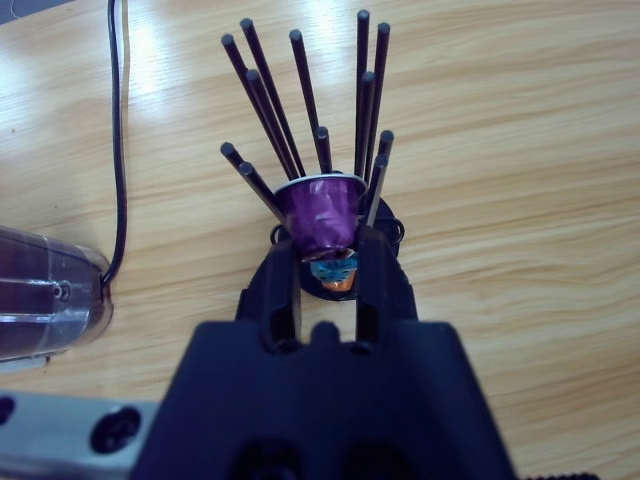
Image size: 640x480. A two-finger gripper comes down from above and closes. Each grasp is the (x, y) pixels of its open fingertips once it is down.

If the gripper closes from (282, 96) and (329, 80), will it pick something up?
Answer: Yes

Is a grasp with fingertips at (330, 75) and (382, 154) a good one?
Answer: No

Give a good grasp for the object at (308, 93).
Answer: [[283, 102], [332, 83]]

